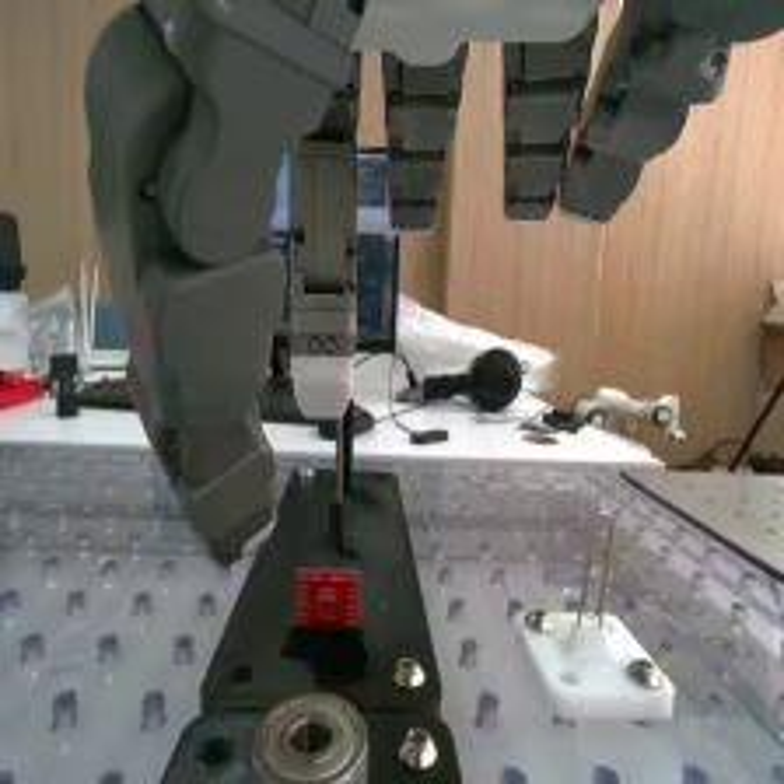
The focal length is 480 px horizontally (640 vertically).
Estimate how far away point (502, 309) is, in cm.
255.9
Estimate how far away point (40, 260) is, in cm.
256.0
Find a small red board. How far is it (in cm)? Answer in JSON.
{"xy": [323, 596], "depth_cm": 15.0}
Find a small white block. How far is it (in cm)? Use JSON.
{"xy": [582, 670], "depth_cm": 15.2}
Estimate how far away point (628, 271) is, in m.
2.662
